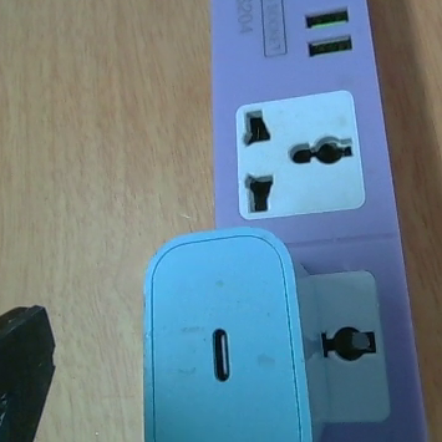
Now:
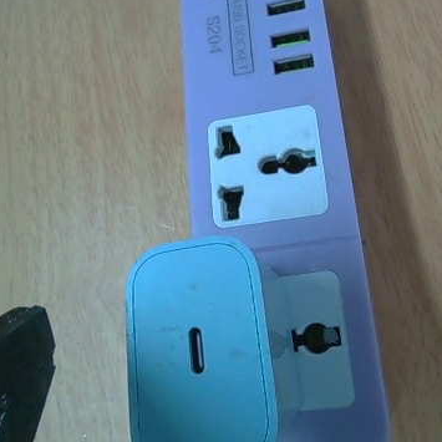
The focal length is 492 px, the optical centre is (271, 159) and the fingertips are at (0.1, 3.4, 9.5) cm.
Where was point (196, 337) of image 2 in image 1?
[221, 339]
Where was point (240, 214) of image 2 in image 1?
[269, 206]
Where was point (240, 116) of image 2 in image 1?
[271, 100]
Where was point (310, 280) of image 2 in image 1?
[343, 280]
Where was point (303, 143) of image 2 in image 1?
[338, 131]
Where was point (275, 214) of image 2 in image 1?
[307, 207]
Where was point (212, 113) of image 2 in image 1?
[240, 97]
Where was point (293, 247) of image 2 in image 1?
[325, 243]
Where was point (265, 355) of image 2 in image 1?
[299, 362]
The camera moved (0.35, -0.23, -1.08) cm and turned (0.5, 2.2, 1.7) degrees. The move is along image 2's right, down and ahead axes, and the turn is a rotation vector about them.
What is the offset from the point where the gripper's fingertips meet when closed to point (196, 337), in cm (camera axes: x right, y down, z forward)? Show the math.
Match in image 1: (221, 339)
Lens distortion: small
Corrected for the turn = (221, 339) rotated by (-0.5, -2.2, -1.7) degrees = (207, 346)
Disparity in x = 207 - 196 = 11 px
Pixels from centre = 207 - 271 = -64 px
Depth = (focal length · move right - pixels from centre · move ahead) / disparity = (492 · 0.35 - (-64) · (-1.08)) / 11 = (172.2 - 69.12) / 11 = 103.08 / 11 = 9.4 cm
Right of the camera = (x - centre x) · depth / focal length = (196 - 271) · 9.4 / 492 = -1.4 cm
Down from the camera = (y - centre y) · depth / focal length = (337 - 159) · 9.4 / 492 = 3.4 cm
Offset = (right, down, depth) - fingertips = (-1.4, 3.4, 9.4) - (0.1, 3.4, 9.5) = (-1.5, 0.0, -0.1) cm
Between the fingers? yes
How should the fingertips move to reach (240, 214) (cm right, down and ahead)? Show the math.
Match in image 1: (269, 206)
Lens distortion: small, but there's too little parallax to triangulate reliably
Depth by eye ≈ 14.3 cm
Right of the camera = (x - centre x) · depth / focal length = (240 - 271) · 14.3 / 492 = -0.9 cm
Down from the camera = (y - centre y) · depth / focal length = (214 - 159) · 14.3 / 492 = 1.6 cm
Offset = (right, down, depth) - fingertips = (-0.9, 1.6, 14.3) - (0.1, 3.4, 9.5) = (-1.0, -1.8, 4.8) cm
Between the fingers? no
